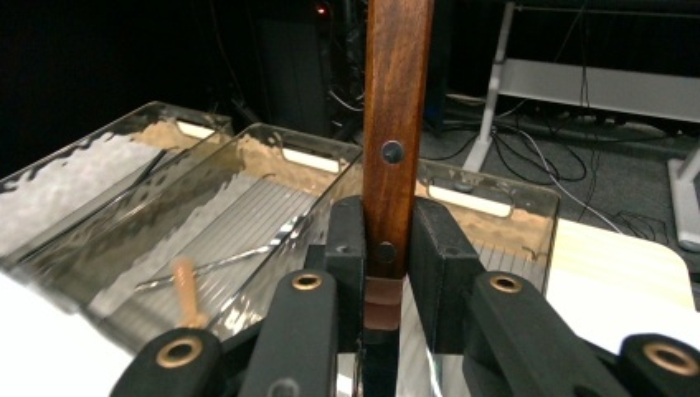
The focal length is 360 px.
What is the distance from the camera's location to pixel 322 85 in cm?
139.5

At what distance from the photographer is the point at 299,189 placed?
1.476 ft

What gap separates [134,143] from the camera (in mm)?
500

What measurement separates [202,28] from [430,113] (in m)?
0.942

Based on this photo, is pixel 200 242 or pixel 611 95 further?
pixel 611 95

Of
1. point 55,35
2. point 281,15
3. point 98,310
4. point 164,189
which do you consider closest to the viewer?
point 98,310

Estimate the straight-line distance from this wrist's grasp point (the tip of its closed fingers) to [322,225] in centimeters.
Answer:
23.4

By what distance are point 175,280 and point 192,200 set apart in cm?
9.0

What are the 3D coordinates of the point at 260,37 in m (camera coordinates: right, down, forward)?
(-0.332, -0.606, 1.332)

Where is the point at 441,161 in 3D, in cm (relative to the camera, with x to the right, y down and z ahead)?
(40.9, -17.0, 158.3)

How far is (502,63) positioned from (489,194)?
125.6 centimetres

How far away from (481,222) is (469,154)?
50.04 inches

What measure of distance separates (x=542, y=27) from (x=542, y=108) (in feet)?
1.365

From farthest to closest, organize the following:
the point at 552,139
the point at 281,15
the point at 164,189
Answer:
1. the point at 552,139
2. the point at 281,15
3. the point at 164,189

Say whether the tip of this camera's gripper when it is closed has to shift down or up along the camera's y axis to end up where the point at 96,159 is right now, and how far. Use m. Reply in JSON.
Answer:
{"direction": "up", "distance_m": 0.060}

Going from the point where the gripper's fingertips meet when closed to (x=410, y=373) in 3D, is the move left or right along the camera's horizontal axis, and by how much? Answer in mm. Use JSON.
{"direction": "right", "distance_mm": 38}

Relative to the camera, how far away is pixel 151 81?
1.147 metres

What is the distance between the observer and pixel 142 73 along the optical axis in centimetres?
111.6

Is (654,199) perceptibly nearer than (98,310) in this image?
No

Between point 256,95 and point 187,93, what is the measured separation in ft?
0.956

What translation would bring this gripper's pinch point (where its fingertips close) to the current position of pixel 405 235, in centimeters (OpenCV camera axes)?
(0.6, 0.1, -1.9)

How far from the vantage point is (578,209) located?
1292 millimetres

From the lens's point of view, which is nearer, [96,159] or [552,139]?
[96,159]

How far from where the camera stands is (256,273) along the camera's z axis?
0.263 m

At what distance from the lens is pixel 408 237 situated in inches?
3.69

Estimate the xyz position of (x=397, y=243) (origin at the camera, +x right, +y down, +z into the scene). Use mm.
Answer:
(13, 11, 93)

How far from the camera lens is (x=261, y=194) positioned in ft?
1.471
